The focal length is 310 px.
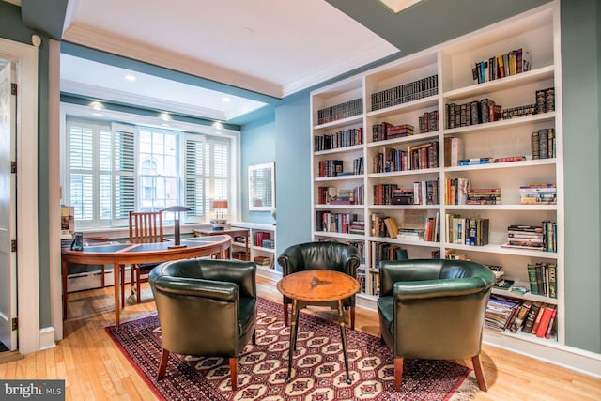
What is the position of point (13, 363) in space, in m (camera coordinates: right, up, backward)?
(-2.22, -1.26, -2.37)

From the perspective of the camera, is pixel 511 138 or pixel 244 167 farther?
pixel 244 167

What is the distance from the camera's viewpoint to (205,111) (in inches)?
219

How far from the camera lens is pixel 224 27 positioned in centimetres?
279

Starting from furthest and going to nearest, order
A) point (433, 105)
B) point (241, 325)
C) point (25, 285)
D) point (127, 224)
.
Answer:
point (127, 224), point (433, 105), point (25, 285), point (241, 325)

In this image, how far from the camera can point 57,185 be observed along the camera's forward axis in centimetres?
277

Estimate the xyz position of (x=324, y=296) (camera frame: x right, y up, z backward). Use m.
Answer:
(0.17, -0.67, -2.13)

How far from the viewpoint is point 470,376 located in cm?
217

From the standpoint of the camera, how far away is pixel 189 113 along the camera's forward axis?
17.7 ft

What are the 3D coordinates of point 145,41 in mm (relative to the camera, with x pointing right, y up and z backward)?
(-1537, 1569, -3033)

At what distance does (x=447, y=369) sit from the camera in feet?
7.37

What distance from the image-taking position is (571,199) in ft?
7.44

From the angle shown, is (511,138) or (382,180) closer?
(511,138)

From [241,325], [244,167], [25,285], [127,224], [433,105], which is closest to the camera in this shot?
[241,325]

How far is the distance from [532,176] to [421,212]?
103 centimetres

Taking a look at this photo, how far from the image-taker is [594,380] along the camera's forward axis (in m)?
2.11

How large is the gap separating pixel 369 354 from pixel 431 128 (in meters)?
2.20

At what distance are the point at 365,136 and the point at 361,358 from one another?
7.49ft

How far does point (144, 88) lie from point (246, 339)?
154 inches

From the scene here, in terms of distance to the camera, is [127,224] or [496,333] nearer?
[496,333]

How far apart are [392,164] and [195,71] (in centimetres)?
248

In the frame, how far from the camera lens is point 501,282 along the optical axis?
2.73m

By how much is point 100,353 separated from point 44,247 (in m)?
1.04
